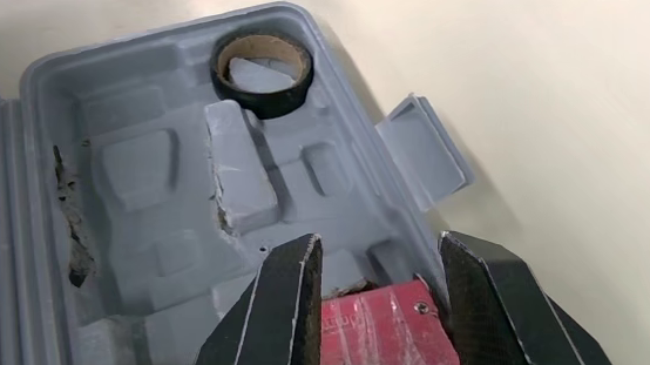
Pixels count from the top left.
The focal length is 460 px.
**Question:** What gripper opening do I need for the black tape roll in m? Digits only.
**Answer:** 0.039

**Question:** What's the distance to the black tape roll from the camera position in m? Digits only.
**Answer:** 0.185

